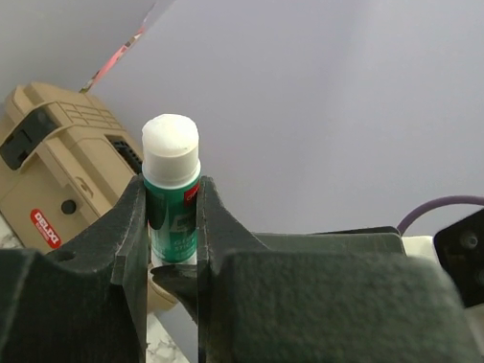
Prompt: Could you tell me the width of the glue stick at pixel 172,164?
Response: 1.7 centimeters.

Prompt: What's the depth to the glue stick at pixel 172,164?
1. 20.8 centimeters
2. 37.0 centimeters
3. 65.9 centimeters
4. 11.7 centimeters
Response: 4.

